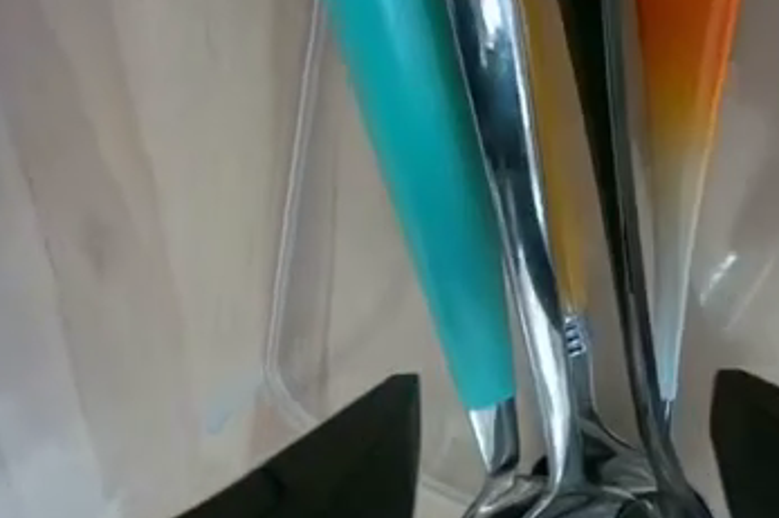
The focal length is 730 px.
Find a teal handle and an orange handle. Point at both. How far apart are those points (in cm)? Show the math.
Teal handle: at (409, 133), depth: about 8.9 cm
Orange handle: at (685, 21), depth: about 9.4 cm
Difference in the image plane: about 3.8 cm
Depth difference = 9.4 - 8.9 = 0.5 cm
Total distance = sqrt(difference in the image plane^2 + depth difference^2) = sqrt(3.8^2 + 0.5^2) = 3.8 cm
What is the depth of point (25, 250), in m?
0.193
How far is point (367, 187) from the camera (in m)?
0.146
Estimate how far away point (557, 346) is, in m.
0.102
